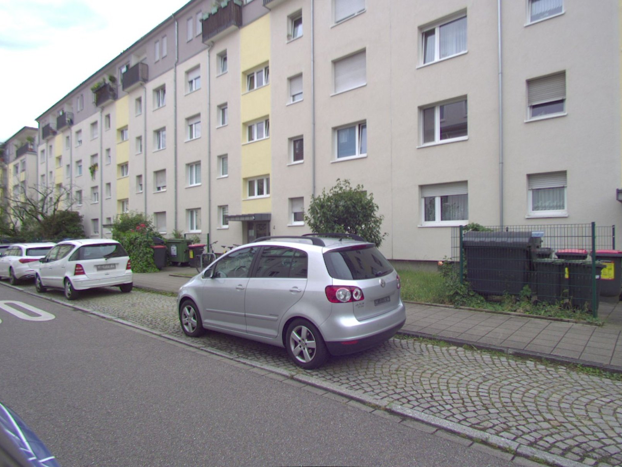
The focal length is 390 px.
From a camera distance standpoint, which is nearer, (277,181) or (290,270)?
(290,270)

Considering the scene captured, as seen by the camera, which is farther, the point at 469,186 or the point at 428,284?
the point at 469,186

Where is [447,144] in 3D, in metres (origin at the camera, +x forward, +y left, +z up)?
(12.71, -4.53, 2.86)

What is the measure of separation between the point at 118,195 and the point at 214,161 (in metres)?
13.2

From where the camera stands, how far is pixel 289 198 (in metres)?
17.8

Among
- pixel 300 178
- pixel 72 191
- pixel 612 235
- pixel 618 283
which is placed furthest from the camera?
pixel 72 191

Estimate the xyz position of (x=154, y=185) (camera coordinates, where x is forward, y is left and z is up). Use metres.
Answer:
(27.02, 10.76, 3.22)

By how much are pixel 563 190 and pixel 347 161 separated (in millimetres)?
7583

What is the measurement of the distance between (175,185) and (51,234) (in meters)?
15.1

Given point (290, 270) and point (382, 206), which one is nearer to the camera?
point (290, 270)

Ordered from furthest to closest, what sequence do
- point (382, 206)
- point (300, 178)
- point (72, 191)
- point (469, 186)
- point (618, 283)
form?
point (72, 191) > point (300, 178) > point (382, 206) > point (469, 186) > point (618, 283)

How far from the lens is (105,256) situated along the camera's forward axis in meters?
11.5

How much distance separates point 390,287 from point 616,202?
8366mm

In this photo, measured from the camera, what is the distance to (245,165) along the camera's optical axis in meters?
20.0

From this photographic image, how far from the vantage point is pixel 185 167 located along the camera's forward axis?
79.2 feet

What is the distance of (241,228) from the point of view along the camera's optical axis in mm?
20248

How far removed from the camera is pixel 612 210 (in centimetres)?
975

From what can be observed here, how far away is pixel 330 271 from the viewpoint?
4.58m

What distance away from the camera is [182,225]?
2421 cm

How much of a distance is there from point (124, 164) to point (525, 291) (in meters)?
30.4

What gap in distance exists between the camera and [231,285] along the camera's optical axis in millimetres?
5649

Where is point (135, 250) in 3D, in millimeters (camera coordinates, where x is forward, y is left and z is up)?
(16954, 7531, -717)

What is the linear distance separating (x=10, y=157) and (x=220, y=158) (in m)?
51.0
